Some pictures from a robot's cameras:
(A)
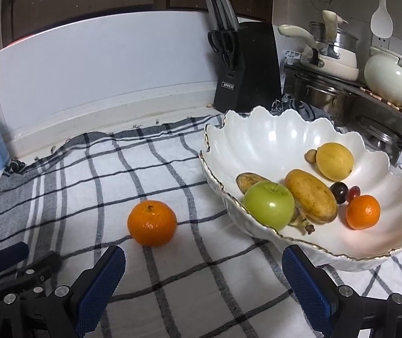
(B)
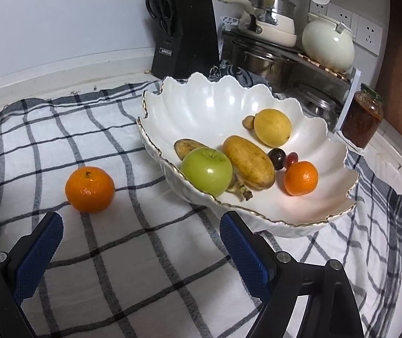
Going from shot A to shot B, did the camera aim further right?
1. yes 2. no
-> 1
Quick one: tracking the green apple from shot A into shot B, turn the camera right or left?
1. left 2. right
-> 1
